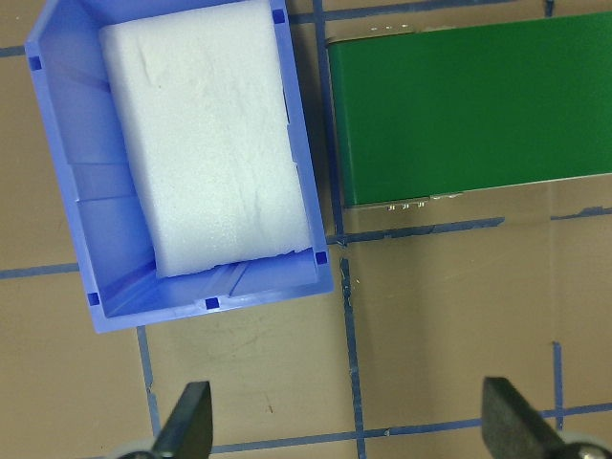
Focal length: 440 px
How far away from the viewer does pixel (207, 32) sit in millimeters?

approx. 438 millimetres

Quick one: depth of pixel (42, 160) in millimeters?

approx. 483 millimetres

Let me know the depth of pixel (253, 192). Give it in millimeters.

approx. 456 millimetres

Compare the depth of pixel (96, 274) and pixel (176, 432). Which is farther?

pixel (96, 274)

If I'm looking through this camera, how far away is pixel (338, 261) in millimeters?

approx. 502 millimetres

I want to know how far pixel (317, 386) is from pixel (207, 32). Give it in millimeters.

approx. 404 millimetres

